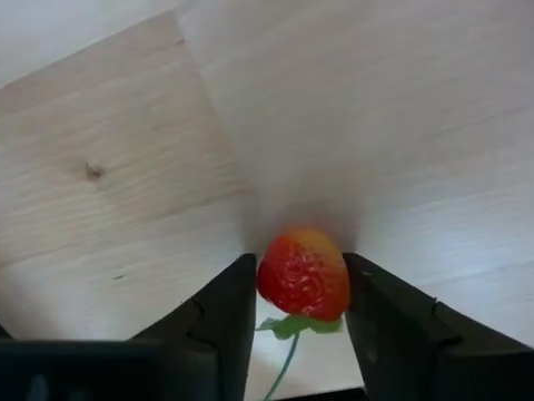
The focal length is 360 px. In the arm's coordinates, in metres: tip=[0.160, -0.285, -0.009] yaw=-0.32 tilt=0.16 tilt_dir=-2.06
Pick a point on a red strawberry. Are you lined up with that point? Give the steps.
Red strawberry: pixel (304, 273)
Where the gripper would land: (290, 267)
Gap right in the picture: about 0.002 m
Gap up in the picture: about 0.010 m
Picture right, in the arm's axes = (cos(yaw), sin(yaw)) = (cos(-0.32), sin(-0.32)) = (0.949, -0.315)
Picture up, in the arm's axes = (-sin(yaw), cos(yaw)) = (0.315, 0.949)
Move = gap right * picture right + gap up * picture up = 0.002 * (0.949, -0.315) + 0.010 * (0.315, 0.949) = (0.005, 0.009) m
Target = tip + move = (0.160, -0.285) + (0.005, 0.009) = (0.165, -0.276) m
Distance to move = sqrt(0.005^2 + 0.009^2) = 0.010 m
Lined up (within 0.02 m)? 0.010 < 0.02, so yes
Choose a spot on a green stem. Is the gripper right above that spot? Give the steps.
Green stem: pixel (292, 353)
Where the gripper would land: (290, 267)
Gap right in the picture: about 0.002 m
Gap up in the picture: about -0.042 m
Picture right, in the arm's axes = (cos(yaw), sin(yaw)) = (cos(-0.32), sin(-0.32)) = (0.949, -0.315)
Picture up, in the arm's axes = (-sin(yaw), cos(yaw)) = (0.315, 0.949)
Move = gap right * picture right + gap up * picture up = 0.002 * (0.949, -0.315) + (-0.042) * (0.315, 0.949) = (-0.011, -0.040) m
Target = tip + move = (0.160, -0.285) + (-0.011, -0.040) = (0.149, -0.325) m
Distance to move = sqrt((-0.011)^2 + (-0.040)^2) = 0.041 m
Lined up (within 0.02 m)? 0.041 >= 0.02, so no
